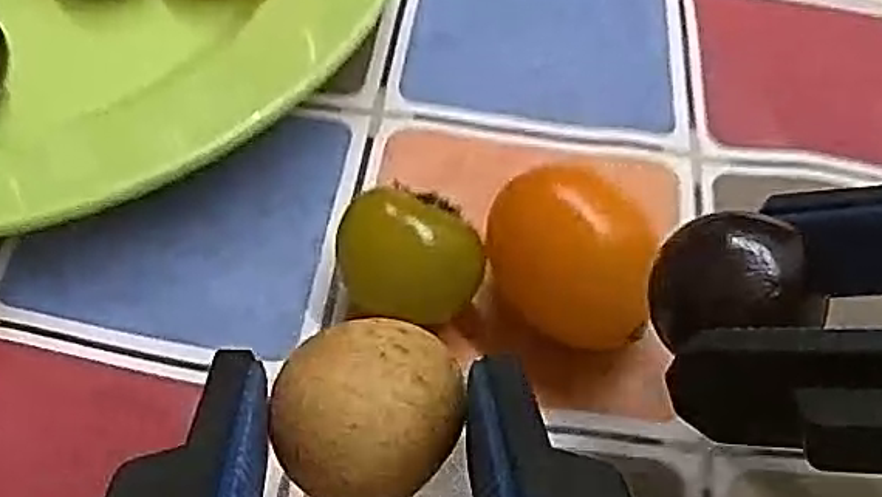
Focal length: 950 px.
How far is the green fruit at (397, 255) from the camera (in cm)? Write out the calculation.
True size ~ 2.9 cm
Edges: (336, 247), (486, 268)
Size in the image = sqrt((486 - 336)**2 + (268 - 247)**2) = 151 px
Depth = focal length * true size / size in the image = 950 * 2.9 / 151 = 18.2 cm
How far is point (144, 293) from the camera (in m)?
0.194
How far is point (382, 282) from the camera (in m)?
0.173
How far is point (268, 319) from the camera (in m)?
0.189
